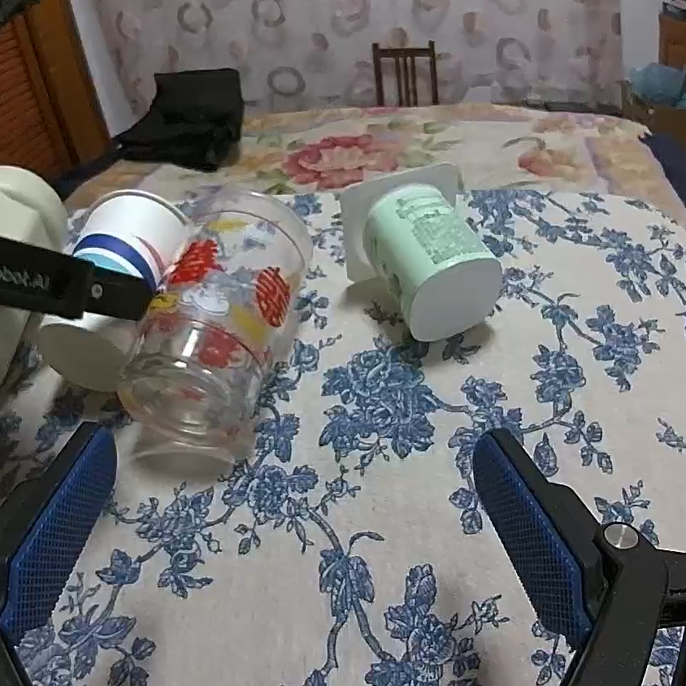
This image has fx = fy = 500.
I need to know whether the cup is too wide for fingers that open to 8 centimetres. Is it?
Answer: no
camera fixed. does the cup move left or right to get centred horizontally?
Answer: right
